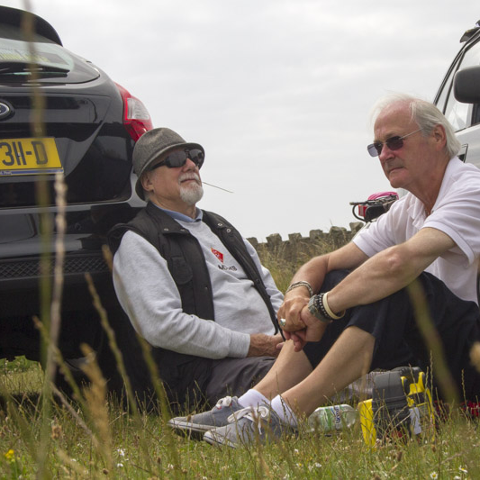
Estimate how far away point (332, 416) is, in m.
2.89
